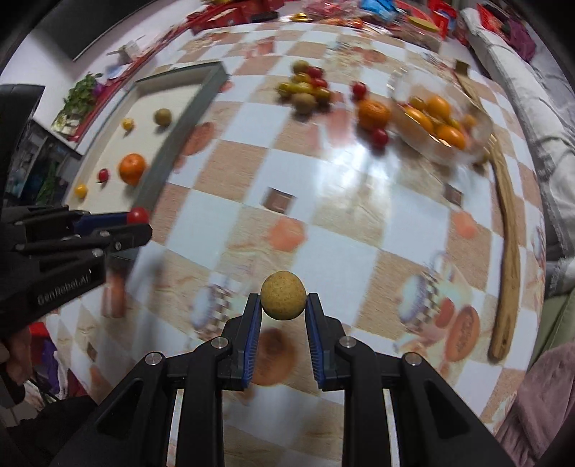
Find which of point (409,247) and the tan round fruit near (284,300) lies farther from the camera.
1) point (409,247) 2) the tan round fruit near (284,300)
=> 1
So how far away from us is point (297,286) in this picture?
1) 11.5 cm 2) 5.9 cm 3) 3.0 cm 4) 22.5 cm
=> 1
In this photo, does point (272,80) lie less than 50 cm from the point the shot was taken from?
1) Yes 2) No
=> 1
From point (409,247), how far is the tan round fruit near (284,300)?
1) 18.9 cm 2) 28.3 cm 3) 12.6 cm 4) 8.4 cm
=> 3
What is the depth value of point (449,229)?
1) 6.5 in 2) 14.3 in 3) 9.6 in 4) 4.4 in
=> 1
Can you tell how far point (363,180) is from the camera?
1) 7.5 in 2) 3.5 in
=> 1
